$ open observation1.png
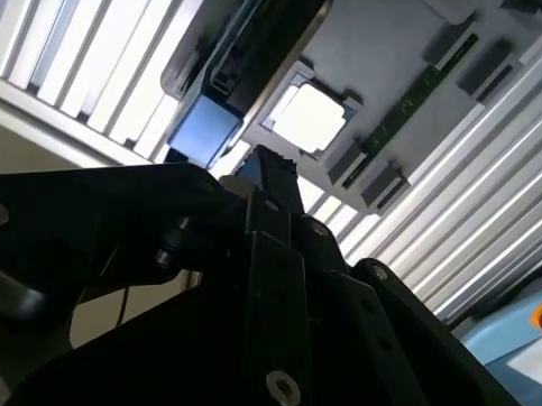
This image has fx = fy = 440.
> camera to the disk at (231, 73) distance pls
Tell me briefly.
Close to 170 mm.
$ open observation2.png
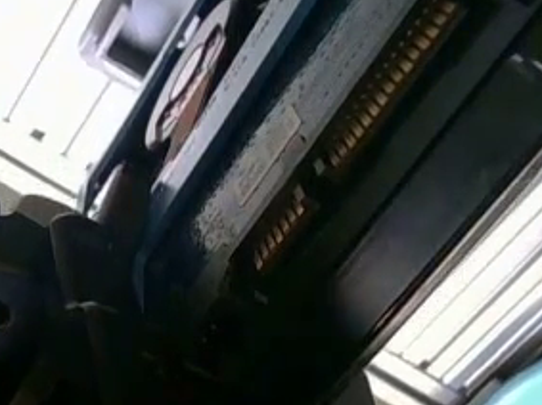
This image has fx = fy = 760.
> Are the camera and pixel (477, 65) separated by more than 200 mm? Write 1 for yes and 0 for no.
0
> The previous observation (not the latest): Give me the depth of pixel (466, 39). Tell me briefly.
About 290 mm.
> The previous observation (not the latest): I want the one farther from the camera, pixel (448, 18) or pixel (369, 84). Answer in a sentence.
I'd go with pixel (369, 84).
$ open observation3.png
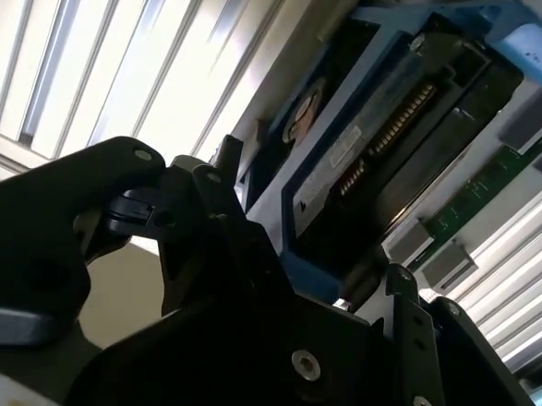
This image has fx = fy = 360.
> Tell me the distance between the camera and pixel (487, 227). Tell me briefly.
Depth: 272 mm.
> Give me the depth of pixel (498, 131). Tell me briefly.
Estimated at 234 mm.
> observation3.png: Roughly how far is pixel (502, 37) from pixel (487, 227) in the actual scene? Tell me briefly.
Close to 243 mm.
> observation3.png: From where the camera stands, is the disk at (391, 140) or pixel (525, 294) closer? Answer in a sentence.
It's the disk at (391, 140).
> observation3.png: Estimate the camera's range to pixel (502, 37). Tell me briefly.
Roughly 68 mm from the viewpoint.
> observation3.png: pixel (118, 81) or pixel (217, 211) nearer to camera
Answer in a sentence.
Pixel (217, 211) is nearer.
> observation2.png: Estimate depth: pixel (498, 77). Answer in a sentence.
That's 90 mm.
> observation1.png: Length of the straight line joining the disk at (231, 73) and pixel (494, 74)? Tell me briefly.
roughly 217 mm
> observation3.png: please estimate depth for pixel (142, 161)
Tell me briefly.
96 mm, roughly.
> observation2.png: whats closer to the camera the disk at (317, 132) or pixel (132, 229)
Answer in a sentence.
The disk at (317, 132) is in front.
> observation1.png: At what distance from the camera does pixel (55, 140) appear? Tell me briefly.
About 339 mm from the camera.
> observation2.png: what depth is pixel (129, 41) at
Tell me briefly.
About 427 mm.
